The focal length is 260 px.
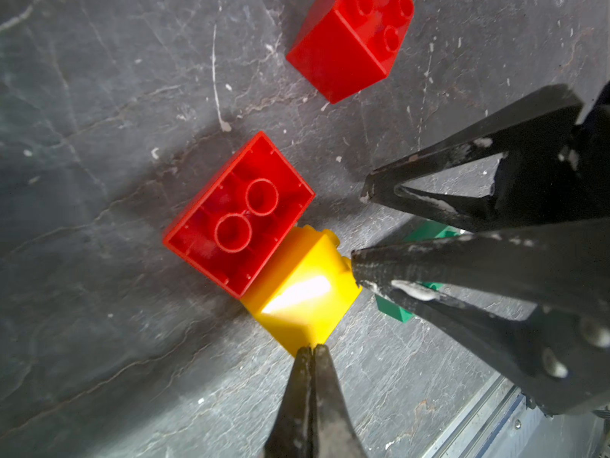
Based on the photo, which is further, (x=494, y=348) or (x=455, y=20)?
(x=455, y=20)

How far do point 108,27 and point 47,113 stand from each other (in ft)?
0.11

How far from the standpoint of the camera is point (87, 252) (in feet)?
0.29

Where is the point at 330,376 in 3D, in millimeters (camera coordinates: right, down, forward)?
(8, 41, 78)

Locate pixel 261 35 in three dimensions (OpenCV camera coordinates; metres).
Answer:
(-0.019, -0.080, 0.111)

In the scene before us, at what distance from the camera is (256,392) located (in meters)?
0.13

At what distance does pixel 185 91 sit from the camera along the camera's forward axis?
9.9 centimetres

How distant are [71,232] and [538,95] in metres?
0.18

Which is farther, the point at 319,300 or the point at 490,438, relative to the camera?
the point at 490,438

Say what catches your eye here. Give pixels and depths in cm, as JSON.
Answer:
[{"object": "upside-down red brick", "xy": [238, 216], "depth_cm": 9.2}, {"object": "yellow brick", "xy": [304, 293], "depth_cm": 9.8}]

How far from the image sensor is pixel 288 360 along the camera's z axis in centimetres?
13.3

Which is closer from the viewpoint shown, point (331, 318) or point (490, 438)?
point (331, 318)

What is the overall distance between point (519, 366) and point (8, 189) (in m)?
0.17

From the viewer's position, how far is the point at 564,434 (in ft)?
1.25

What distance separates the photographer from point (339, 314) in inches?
4.23

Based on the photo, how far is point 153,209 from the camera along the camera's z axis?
3.85 inches

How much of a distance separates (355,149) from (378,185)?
0.090 ft

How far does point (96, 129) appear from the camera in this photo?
0.09m
